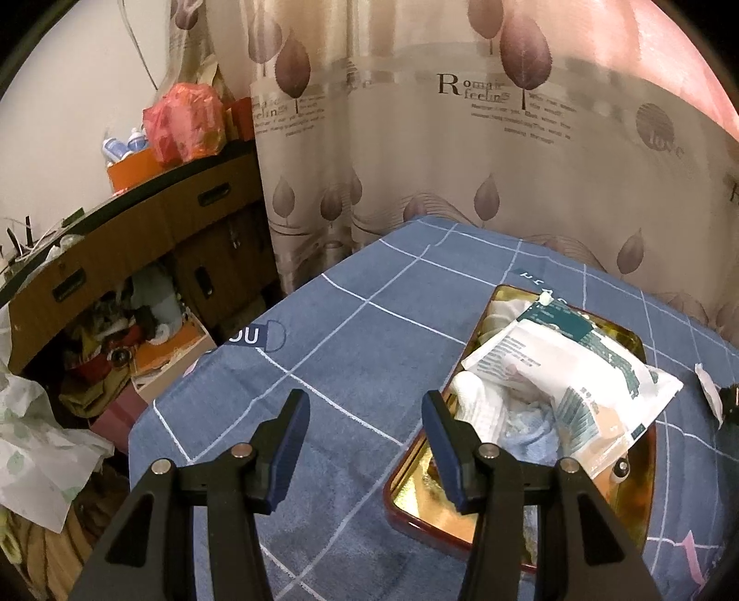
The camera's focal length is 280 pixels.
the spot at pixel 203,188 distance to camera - 546mm.
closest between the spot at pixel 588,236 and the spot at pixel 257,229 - The spot at pixel 588,236.
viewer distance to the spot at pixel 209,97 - 449mm.
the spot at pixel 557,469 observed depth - 62mm.
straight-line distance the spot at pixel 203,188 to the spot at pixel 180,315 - 430mm.
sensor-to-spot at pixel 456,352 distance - 260mm.
